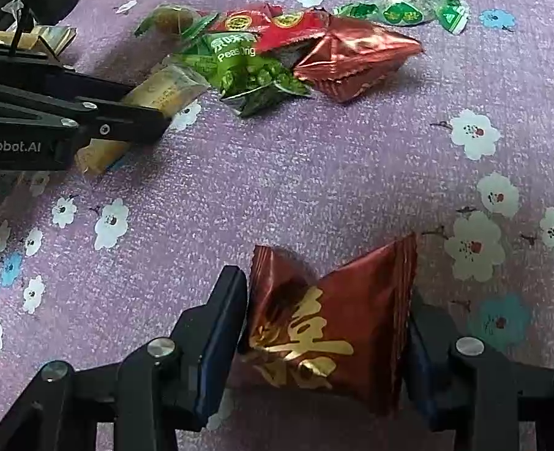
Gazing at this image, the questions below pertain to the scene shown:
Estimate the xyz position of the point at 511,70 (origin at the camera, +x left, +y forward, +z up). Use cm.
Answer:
(-11.2, 14.4, 7.2)

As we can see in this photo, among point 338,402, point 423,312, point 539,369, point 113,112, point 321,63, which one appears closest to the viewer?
point 539,369

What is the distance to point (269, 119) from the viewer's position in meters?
0.172

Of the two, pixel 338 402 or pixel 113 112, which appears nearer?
pixel 338 402

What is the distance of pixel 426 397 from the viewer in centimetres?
6.9

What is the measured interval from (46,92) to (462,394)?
0.219 metres

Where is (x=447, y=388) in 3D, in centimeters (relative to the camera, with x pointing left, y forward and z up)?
(-3.4, 6.8, -3.5)

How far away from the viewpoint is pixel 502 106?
0.455 ft

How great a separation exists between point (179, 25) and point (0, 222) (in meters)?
0.179

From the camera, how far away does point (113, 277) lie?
161 millimetres

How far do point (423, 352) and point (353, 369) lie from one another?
0.70 inches

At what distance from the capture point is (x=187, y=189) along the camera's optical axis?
16.9cm

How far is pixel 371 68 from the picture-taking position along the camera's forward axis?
137 millimetres

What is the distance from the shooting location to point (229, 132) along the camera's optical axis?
176mm

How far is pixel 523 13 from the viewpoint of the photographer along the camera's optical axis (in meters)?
0.156

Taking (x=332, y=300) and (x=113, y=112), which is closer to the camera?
(x=332, y=300)

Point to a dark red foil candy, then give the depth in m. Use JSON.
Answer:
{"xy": [332, 327], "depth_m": 0.092}

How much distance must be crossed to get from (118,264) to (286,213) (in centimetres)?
8.2
